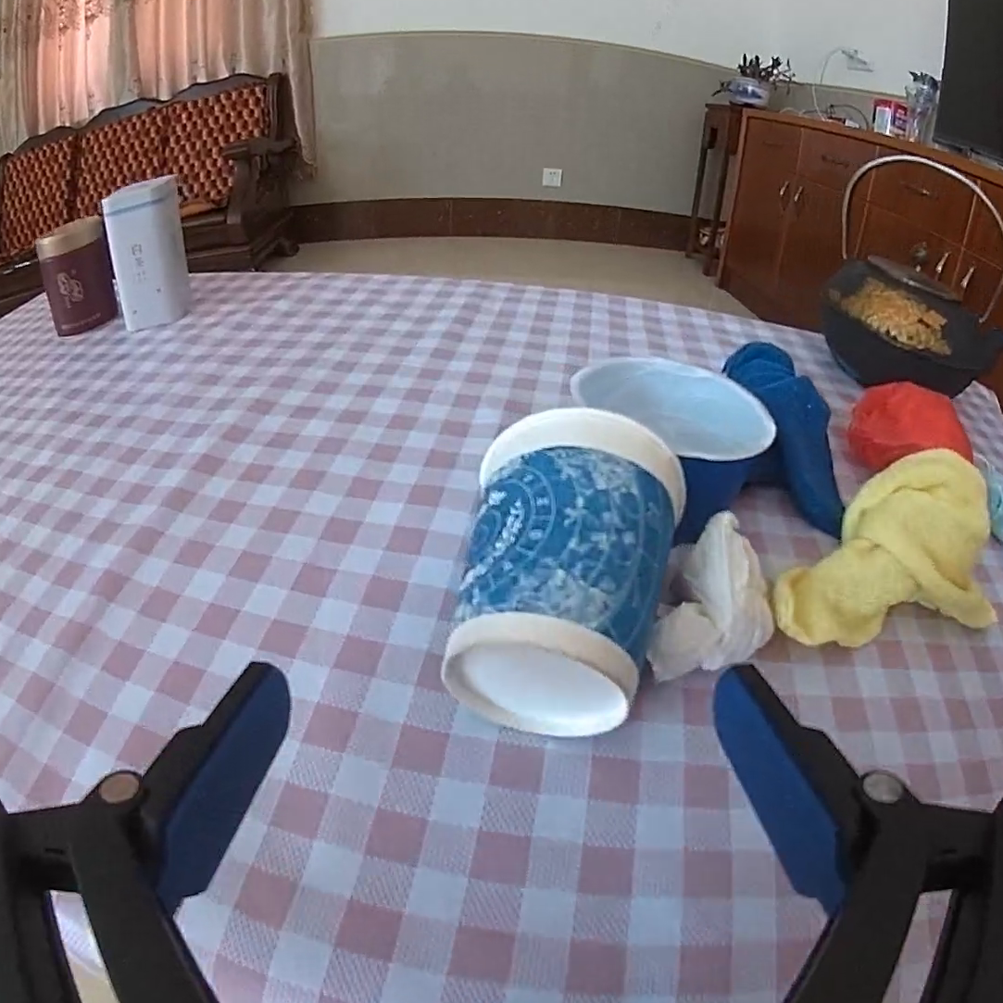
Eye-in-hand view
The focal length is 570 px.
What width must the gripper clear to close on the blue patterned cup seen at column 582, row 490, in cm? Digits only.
5.5
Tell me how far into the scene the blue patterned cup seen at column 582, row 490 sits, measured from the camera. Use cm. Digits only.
15.8
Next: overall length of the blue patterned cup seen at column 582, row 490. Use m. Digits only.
0.101
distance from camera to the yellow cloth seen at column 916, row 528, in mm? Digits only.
185
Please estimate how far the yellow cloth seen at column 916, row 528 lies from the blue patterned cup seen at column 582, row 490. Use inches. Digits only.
5.9
